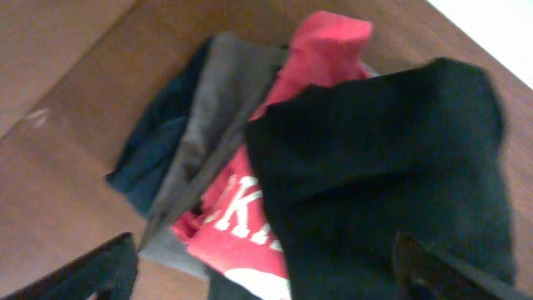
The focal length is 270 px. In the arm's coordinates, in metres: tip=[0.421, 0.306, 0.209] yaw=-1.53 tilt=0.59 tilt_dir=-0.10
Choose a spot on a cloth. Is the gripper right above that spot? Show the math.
Cloth: pixel (230, 238)
Where the gripper would land: (254, 219)
Offset right in the picture ≈ -0.015 m
Offset up in the picture ≈ -0.012 m
Picture right, in the arm's axes = (cos(yaw), sin(yaw)) = (cos(-1.53), sin(-1.53)) = (0.041, -0.999)
Picture up, in the arm's axes = (-sin(yaw), cos(yaw)) = (0.999, 0.041)
Move = offset right × picture right + offset up × picture up = -0.015 × (0.041, -0.999) + (-0.012) × (0.999, 0.041) = (-0.013, 0.014) m
Target = tip + move = (0.421, 0.306) + (-0.013, 0.014) = (0.408, 0.320) m
Length of the move = √((-0.013)² + 0.014²) = 0.019 m
Lined up (within 0.02 m)? 0.019 < 0.02, so yes
